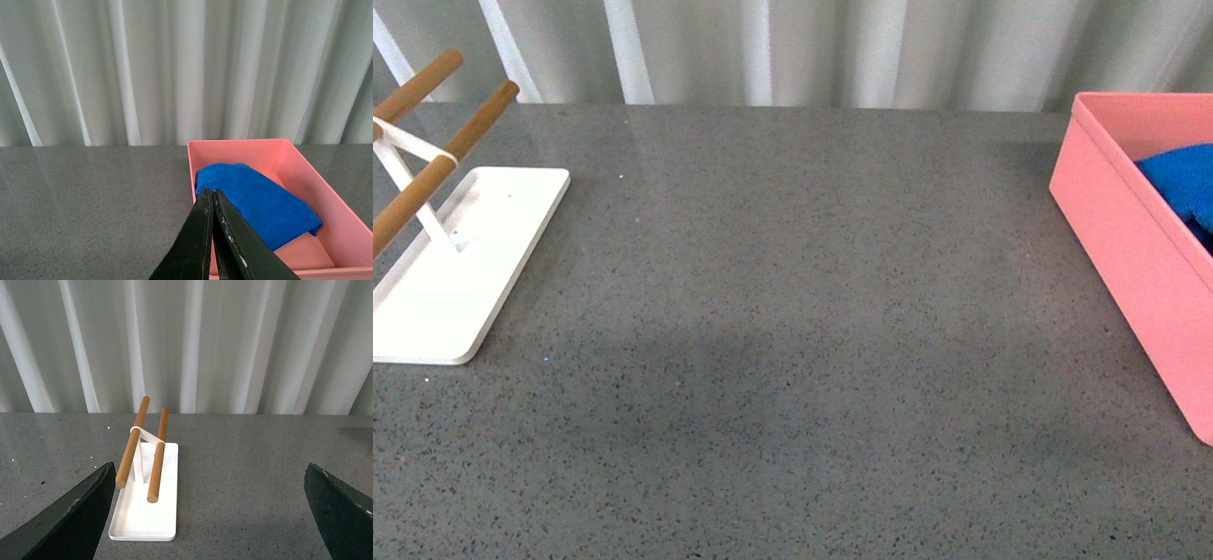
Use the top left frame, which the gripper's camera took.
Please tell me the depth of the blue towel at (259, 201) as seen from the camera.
From the lens, the blue towel at (259, 201) is about 402 millimeters away.
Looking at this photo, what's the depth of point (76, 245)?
The scene depth at point (76, 245) is 416 millimeters.
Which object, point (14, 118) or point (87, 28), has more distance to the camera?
In this photo, of point (14, 118) and point (87, 28), the more distant one is point (14, 118).
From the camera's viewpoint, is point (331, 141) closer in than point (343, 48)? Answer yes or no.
No
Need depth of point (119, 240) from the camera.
The range from the camera to point (119, 240) is 423 millimeters.
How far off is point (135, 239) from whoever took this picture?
Point (135, 239) is at a depth of 426 millimeters.
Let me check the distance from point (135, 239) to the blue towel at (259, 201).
Measured in 3D, the distance from point (135, 239) to the blue towel at (259, 201) is 235 millimeters.
